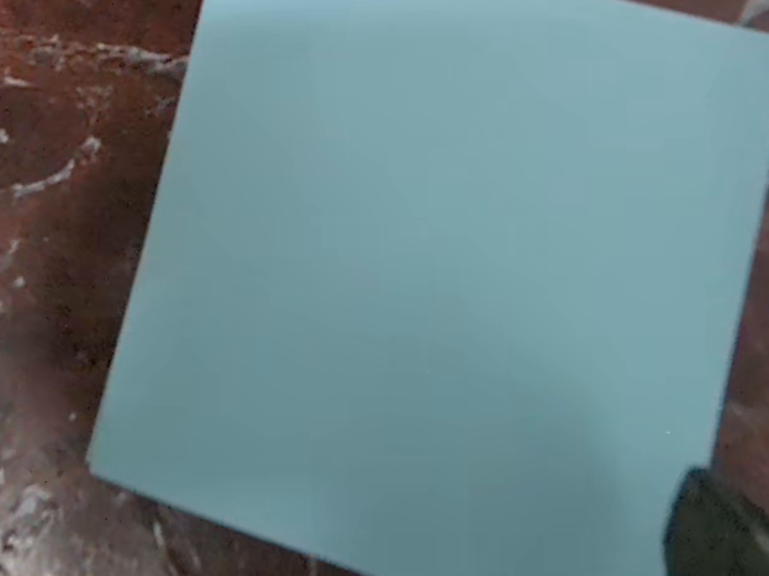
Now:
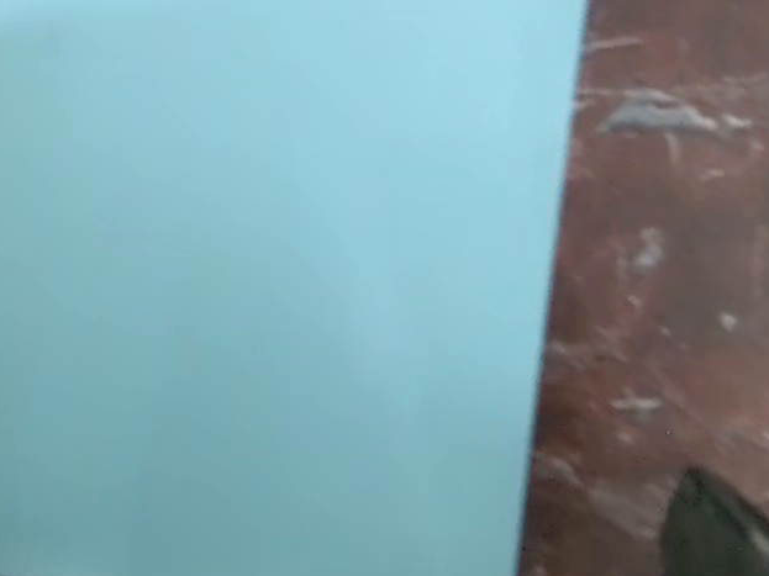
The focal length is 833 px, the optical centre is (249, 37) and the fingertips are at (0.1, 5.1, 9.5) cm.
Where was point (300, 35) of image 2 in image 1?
[512, 82]
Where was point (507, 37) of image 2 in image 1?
[704, 106]
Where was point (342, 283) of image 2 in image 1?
[530, 309]
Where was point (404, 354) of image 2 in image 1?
[583, 384]
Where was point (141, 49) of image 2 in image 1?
[370, 78]
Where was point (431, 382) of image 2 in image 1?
[607, 415]
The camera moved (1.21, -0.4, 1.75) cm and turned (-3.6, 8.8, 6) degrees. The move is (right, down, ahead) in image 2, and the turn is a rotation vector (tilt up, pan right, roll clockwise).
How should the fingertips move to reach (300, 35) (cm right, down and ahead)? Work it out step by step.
Match in image 1: (512, 82)
Lens distortion: small
Without the rotation = (512, 82) rotated by (3.6, -8.8, -6) degrees = (377, 9)
Disparity in x = 377 − 300 = 77 px
Pixels from centre = 377 − 249 = 128 px
Depth = (focal length × move right − pixels from centre × move ahead) ÷ disparity = (833 × 1.21 − 128 × 1.75) ÷ 77 = (1007.93 − 224) ÷ 77 = 783.93 ÷ 77 = 10.2 cm
Right of the camera = (x − centre x) × depth ÷ focal length = (300 − 249) × 10.2 ÷ 833 = 0.6 cm
Down from the camera = (y − centre y) × depth ÷ focal length = (35 − 37) × 10.2 ÷ 833 = 0.0 cm
From the fingertips = (right, down, depth) − fingertips = (0.6, 0.0, 10.2) − (0.1, 5.1, 9.5) = (0.5, -5.1, 0.7) cm
Between the fingers? no
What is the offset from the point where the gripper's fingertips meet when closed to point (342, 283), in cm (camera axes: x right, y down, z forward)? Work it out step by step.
Match in image 1: (530, 309)
Lens distortion: small
Without the rotation = (530, 309) rotated by (3.6, -8.8, -6) degrees = (413, 220)
Disparity in x = 413 − 342 = 71 px
Pixels from centre = 413 − 249 = 164 px
Depth = (focal length × move right − pixels from centre × move ahead) ÷ disparity = (833 × 1.21 − 164 × 1.75) ÷ 71 = (1007.93 − 287) ÷ 71 = 720.93 ÷ 71 = 10.2 cm
Right of the camera ≈ 1.1 cm
Down from the camera ≈ 2.8 cm
From the fingertips = (right, down, depth) − fingertips = (1.1, 2.8, 10.2) − (0.1, 5.1, 9.5) = (1.0, -2.3, 0.7) cm
Between the fingers? no
